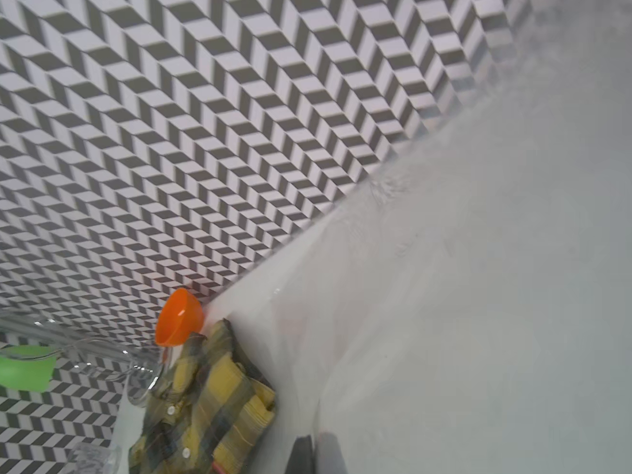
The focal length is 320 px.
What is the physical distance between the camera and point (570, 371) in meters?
0.250

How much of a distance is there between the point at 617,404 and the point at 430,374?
11.5cm

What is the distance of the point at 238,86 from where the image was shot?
1.210 ft

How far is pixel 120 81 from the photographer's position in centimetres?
33.8

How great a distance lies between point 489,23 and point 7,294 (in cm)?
86.5

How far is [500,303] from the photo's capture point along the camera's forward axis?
296mm

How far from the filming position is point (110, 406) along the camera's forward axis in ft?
2.431

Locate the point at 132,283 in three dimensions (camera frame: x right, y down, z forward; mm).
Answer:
(-361, 86, 590)

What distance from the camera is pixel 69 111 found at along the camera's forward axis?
34.6 centimetres

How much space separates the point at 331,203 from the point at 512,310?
0.883 ft

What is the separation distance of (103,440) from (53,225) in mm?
564

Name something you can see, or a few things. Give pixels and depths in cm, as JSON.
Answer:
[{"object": "yellow plaid folded shirt", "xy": [204, 415], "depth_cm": 38.1}]

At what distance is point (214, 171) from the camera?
436 mm

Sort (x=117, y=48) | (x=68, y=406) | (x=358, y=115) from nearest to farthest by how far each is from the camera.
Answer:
1. (x=117, y=48)
2. (x=358, y=115)
3. (x=68, y=406)

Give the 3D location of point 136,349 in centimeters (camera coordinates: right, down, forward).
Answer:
(-45.3, 26.5, 74.8)

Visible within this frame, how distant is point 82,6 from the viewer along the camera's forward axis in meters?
0.289

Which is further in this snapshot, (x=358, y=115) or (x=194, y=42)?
(x=358, y=115)

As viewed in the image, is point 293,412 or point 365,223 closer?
point 293,412
